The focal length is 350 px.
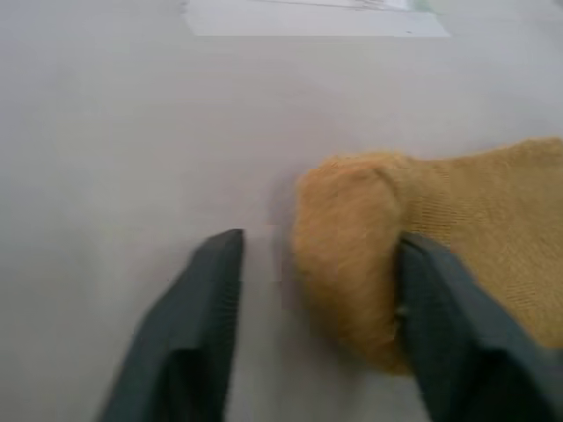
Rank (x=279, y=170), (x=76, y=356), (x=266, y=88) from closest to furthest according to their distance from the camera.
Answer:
(x=76, y=356) < (x=279, y=170) < (x=266, y=88)

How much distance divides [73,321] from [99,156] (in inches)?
2.10

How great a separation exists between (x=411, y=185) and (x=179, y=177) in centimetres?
7.5

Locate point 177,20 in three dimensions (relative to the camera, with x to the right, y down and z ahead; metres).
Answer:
(-0.048, -0.090, 0.162)

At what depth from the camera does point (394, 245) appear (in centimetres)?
9.1

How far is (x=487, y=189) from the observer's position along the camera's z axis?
0.421ft

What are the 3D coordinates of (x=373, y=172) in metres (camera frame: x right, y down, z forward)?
(0.026, -0.011, 0.096)

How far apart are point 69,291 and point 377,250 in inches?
3.11

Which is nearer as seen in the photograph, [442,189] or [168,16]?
[442,189]

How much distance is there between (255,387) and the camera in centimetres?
8.3

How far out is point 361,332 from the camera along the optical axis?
8.8 cm

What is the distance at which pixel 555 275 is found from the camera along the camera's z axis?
0.387ft

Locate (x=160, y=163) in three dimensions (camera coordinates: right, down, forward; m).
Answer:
(-0.040, -0.016, 0.116)

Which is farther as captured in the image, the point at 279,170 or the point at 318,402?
the point at 279,170

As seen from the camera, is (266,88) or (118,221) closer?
(118,221)

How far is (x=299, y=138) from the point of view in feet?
0.446

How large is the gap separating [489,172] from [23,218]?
0.158m

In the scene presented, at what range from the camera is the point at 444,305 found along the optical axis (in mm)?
69

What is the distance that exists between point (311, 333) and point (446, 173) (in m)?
0.080

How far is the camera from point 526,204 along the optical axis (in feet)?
0.428

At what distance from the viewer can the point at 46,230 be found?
9.4 cm

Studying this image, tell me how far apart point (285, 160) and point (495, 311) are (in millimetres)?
82

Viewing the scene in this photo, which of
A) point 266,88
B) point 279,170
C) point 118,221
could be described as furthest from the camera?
point 266,88
